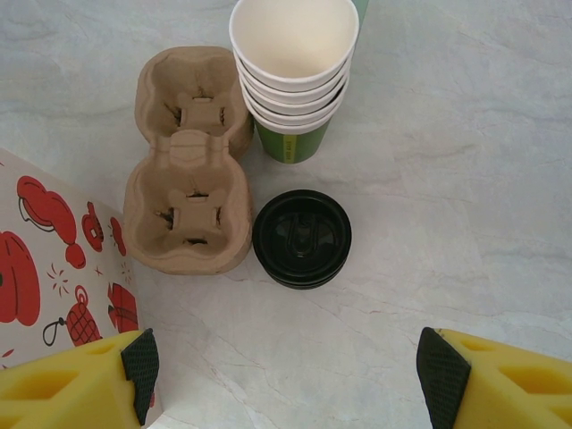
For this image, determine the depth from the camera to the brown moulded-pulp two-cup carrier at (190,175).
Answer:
31.4 cm from the camera.
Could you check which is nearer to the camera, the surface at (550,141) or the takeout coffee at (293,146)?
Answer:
The takeout coffee at (293,146) is closer to the camera.
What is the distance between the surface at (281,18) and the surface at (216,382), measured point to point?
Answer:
It's about 32.5 cm.
